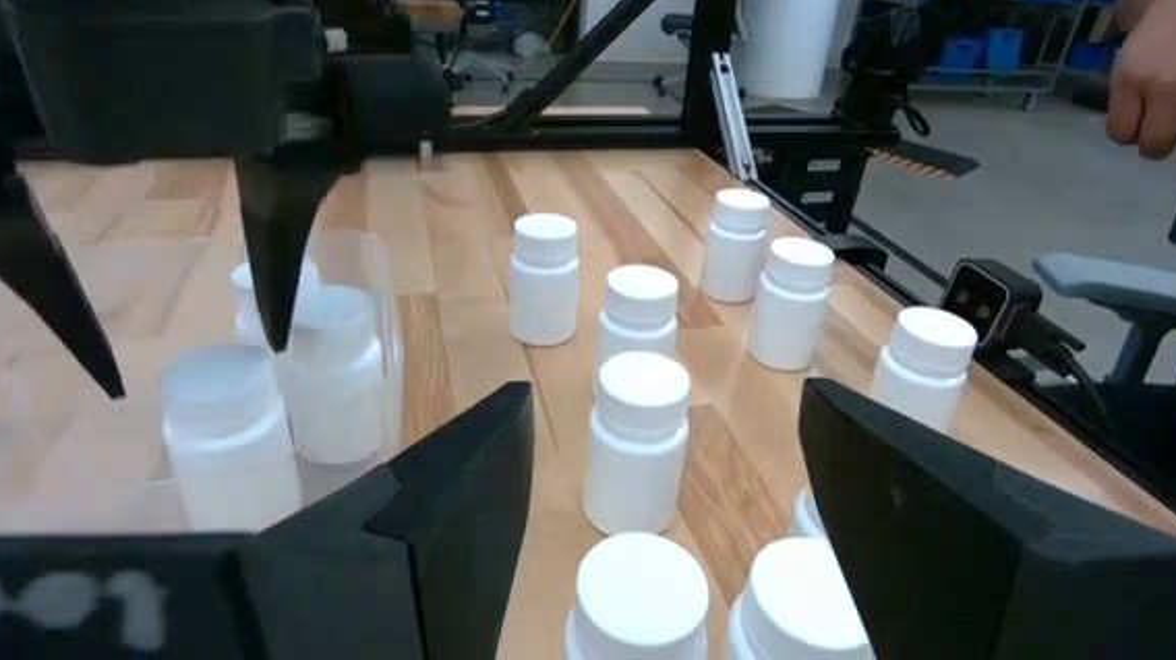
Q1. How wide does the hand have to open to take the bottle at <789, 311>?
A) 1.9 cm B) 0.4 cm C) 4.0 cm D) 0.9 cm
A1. C

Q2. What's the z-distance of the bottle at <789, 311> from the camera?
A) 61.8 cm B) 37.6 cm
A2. B

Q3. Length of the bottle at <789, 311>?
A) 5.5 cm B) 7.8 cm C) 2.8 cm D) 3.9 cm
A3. B

